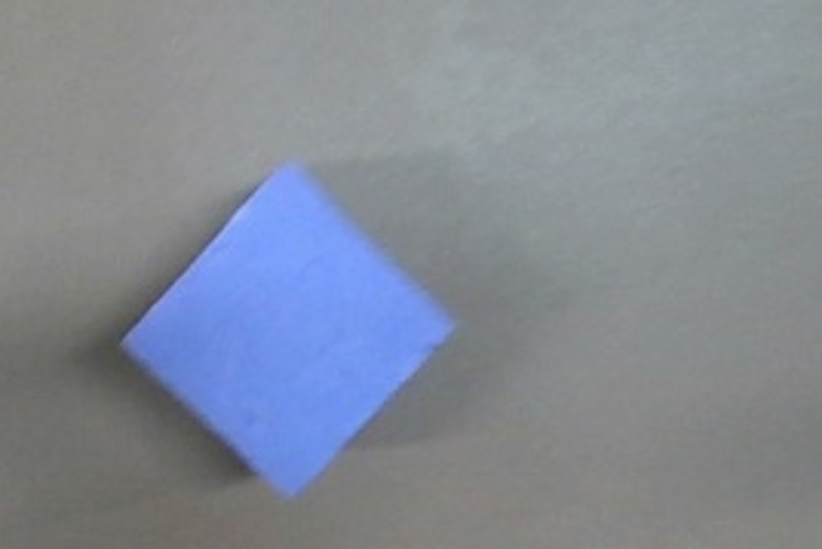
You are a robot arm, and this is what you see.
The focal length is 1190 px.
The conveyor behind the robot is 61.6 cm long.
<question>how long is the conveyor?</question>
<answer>61.6 cm</answer>
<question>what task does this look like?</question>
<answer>Possibly picking up or placing a block</answer>
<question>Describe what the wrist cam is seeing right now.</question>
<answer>A single blue, square-looking block sits on a plain grey surface, turned so its corners point up, down, left and right. Soft shadows fall around it, and the image is a bit blurry. Nothing else is in view.</answer>
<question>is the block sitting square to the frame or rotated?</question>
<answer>Rotated, like a diamond</answer>
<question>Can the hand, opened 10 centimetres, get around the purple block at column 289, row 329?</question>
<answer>yes</answer>
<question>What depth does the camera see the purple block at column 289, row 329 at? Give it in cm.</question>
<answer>29.3 centimetres</answer>
